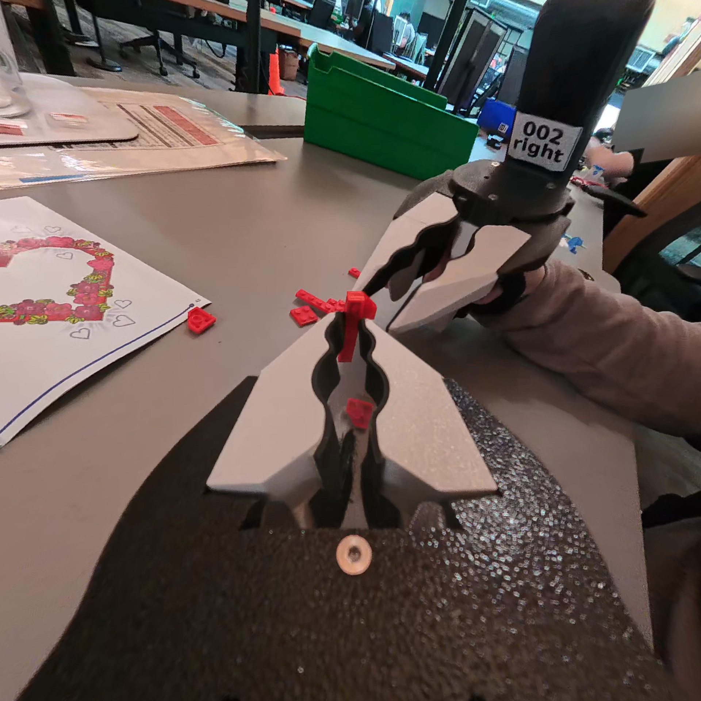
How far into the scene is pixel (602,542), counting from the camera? 183 mm.
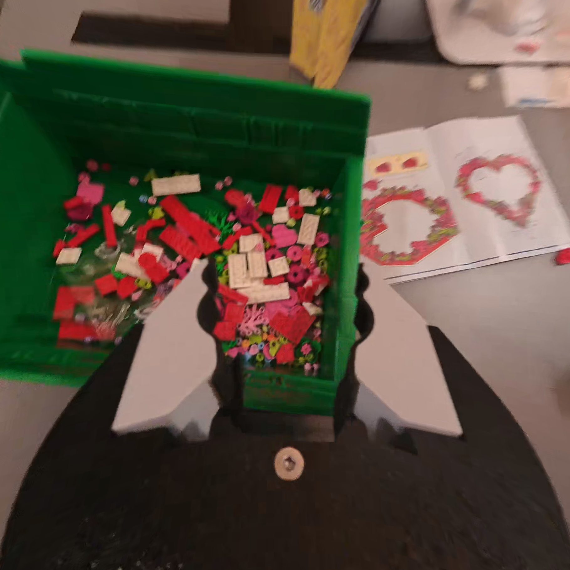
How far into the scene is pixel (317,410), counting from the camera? 136 mm.
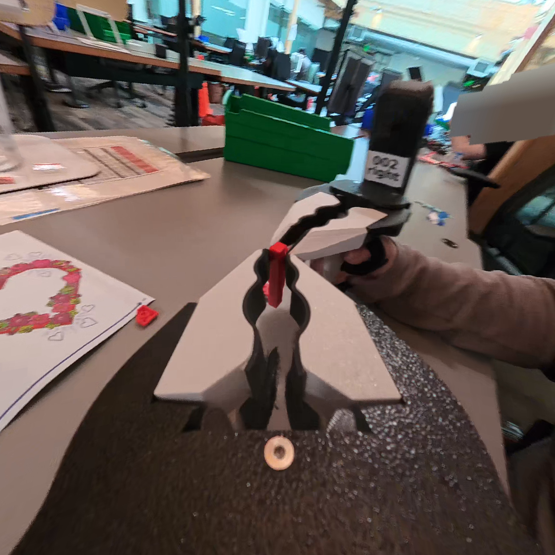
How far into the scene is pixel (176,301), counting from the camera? 241 mm.
